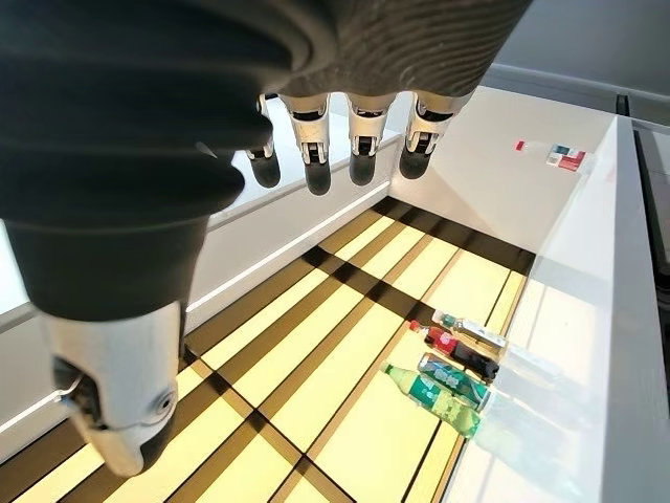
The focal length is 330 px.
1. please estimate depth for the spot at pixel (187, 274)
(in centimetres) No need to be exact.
7 cm
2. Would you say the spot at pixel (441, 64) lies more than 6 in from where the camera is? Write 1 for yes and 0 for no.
0
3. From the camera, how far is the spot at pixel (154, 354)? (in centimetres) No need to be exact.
7 cm
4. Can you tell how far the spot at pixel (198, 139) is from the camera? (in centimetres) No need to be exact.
6 cm
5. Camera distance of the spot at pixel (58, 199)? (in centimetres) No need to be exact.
5 cm
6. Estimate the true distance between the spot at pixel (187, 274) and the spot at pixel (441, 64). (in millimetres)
77 mm
